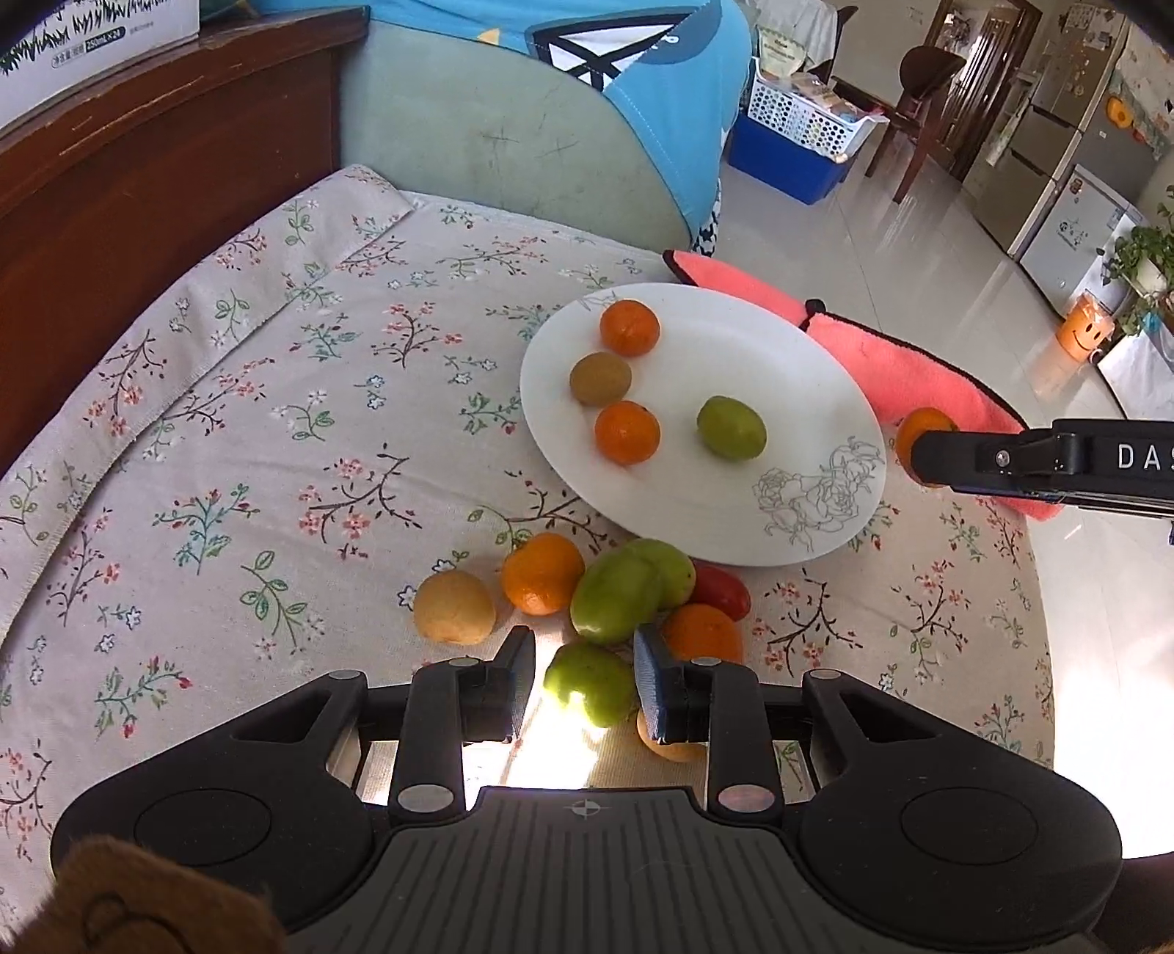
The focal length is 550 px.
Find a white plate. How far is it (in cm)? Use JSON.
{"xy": [793, 366], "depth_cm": 32.1}
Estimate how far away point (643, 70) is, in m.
0.293
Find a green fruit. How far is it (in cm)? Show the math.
Location: (731, 428)
Opposite edges: (698, 412), (763, 449)
Size in pixels = √((763 - 698)² + (449 - 412)²) = 75 px
Actual size ≈ 3.7 cm
Distance from the camera = focal length · actual size / size in pixels = 550 · 3.7 / 75 = 27.1 cm
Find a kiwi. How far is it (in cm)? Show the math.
Location: (600, 378)
Opposite edges: (570, 389), (630, 369)
Size in pixels = √((630 - 570)² + (389 - 369)²) = 63 px
Actual size ≈ 3.2 cm
Distance from the camera = focal length · actual size / size in pixels = 550 · 3.2 / 63 = 27.9 cm
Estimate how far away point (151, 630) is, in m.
0.171
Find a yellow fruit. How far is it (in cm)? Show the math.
Location: (453, 607)
Opposite edges: (413, 601), (499, 612)
Size in pixels = √((499 - 413)² + (612 - 601)²) = 87 px
Actual size ≈ 3.2 cm
Distance from the camera = focal length · actual size / size in pixels = 550 · 3.2 / 87 = 20.2 cm
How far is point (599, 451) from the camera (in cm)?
25.6
